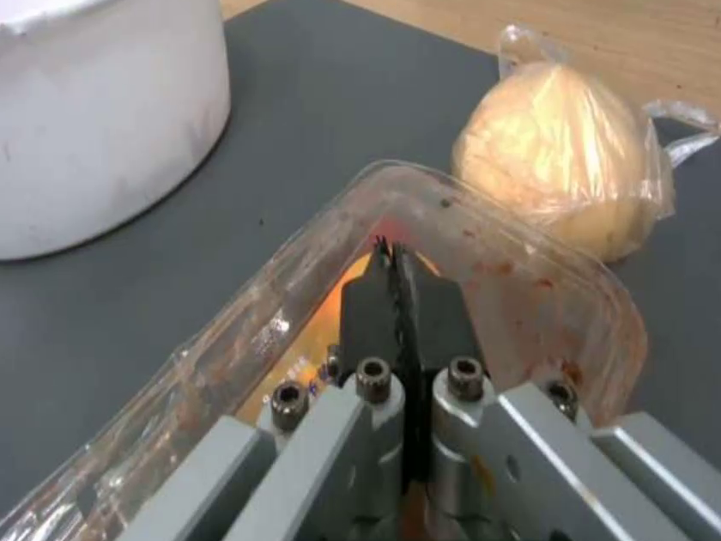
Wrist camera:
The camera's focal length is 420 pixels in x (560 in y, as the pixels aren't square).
What's the depth of point column 719, row 79 in this frame? Answer in m. A rough figure will do.
0.26
Along the viewing direction, how far away is point column 265, row 140? Answer in m. A rough figure will do.
0.28
What is the distance between the camera and point column 178, row 132? Answer in m. A rough figure will do.
0.23
What is the distance between the camera and point column 486, row 152? Answer in m. A rough figure will do.
0.17
